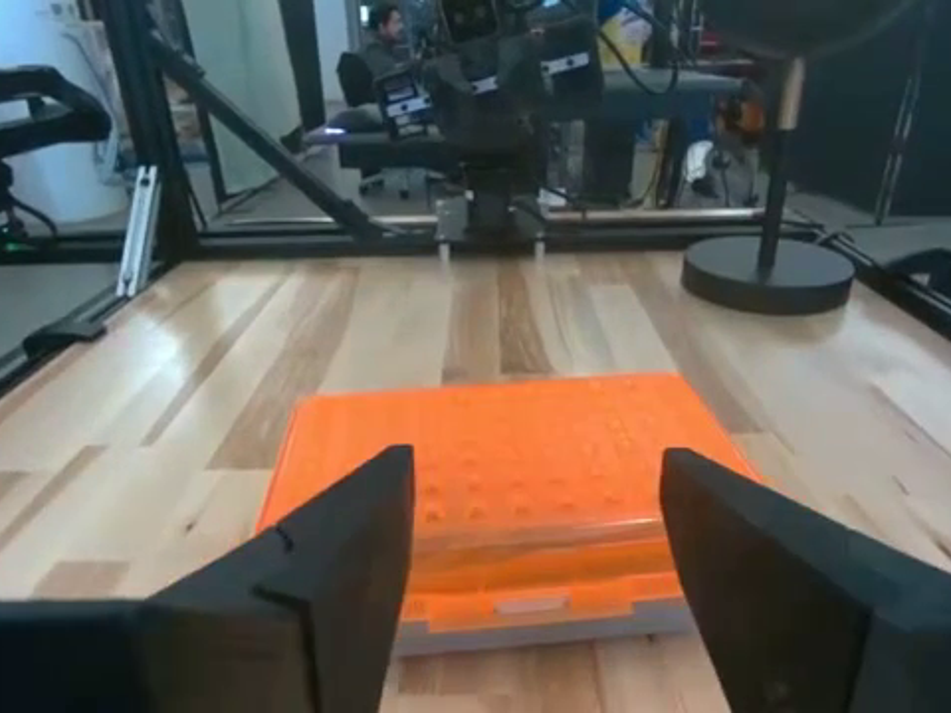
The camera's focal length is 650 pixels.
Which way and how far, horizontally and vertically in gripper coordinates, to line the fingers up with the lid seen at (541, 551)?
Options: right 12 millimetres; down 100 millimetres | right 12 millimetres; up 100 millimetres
right 12 millimetres; down 100 millimetres

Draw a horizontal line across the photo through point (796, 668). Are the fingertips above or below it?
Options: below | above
above

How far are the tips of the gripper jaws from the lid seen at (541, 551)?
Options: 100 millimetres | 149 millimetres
149 millimetres

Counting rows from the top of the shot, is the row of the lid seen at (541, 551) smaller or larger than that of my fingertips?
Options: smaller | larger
larger

